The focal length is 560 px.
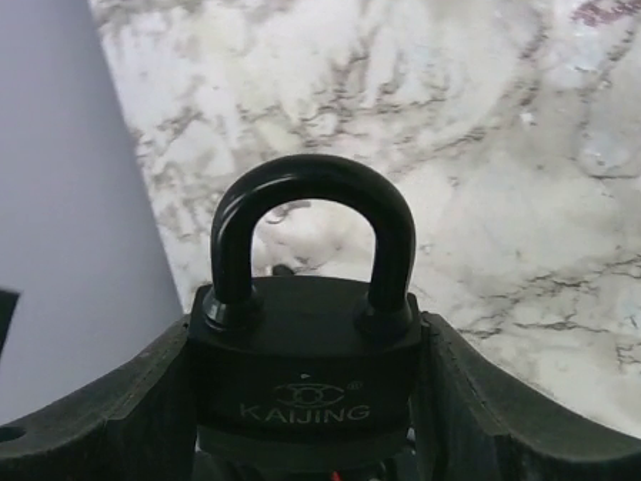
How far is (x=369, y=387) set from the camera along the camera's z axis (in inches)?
4.70

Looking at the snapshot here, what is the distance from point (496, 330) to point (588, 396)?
0.177 ft

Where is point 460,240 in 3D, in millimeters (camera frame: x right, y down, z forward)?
(72, 0, 286)

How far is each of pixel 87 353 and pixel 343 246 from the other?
41.8cm

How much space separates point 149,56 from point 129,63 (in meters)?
0.052

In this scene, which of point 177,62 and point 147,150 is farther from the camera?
point 147,150

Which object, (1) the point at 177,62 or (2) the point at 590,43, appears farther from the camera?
(1) the point at 177,62

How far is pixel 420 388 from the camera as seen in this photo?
0.447 feet

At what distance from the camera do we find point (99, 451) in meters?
0.074

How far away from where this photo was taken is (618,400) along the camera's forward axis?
24.0 centimetres

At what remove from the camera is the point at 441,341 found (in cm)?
11.8

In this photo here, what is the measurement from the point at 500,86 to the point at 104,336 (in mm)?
560

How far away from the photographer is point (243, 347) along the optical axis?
0.378 feet

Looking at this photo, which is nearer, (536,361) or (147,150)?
(536,361)

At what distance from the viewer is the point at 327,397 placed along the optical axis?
0.119 m

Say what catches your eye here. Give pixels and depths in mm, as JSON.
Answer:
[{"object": "shackle", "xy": [313, 189], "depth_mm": 101}, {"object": "black padlock", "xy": [304, 360], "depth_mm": 114}]

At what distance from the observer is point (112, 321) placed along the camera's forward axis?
0.663m

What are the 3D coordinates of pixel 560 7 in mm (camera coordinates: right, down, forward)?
(91, -89, 211)
